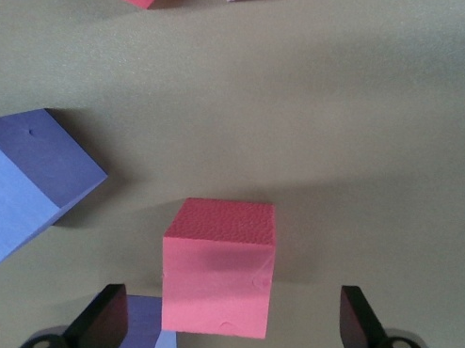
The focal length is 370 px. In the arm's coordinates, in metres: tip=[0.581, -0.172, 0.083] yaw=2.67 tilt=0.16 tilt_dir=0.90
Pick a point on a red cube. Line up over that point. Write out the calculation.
Red cube: at (217, 267)
Going straight down, the gripper lands at: (238, 272)
Error right in the picture ~ -0.010 m
Error up in the picture ~ 0.003 m
Picture right, in the arm's axes = (cos(yaw), sin(yaw)) = (cos(2.67), sin(2.67)) = (-0.891, 0.454)
Picture up, in the arm's axes = (-sin(yaw), cos(yaw)) = (-0.454, -0.891)
Move = error right * picture right + error up * picture up = -0.010 * (-0.891, 0.454) + 0.003 * (-0.454, -0.891) = (0.008, -0.007) m
Target = tip + move = (0.581, -0.172) + (0.008, -0.007) = (0.589, -0.179) m
Distance to move = sqrt(0.008**2 + (-0.007)**2) = 0.011 m
Lined up before the move (within 0.02 m)? 0.011 < 0.02, so yes
